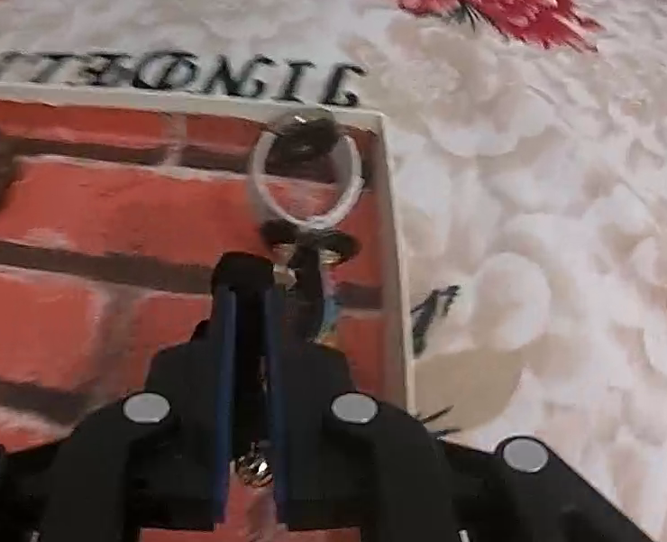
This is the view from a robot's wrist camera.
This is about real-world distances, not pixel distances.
* **range the spot at pixel (99, 287) to the spot at pixel (155, 432):** 19.7 centimeters
* **the spot at pixel (155, 432) camera distance:** 7.2 centimeters
* **camera proximity the spot at pixel (376, 99) vs the spot at pixel (293, 431):** the spot at pixel (293, 431)
* **the spot at pixel (621, 86) vs the spot at pixel (99, 287) depth delta:** 15.6 centimeters
* **closest between the spot at pixel (297, 55) and the spot at pixel (34, 307):** the spot at pixel (34, 307)
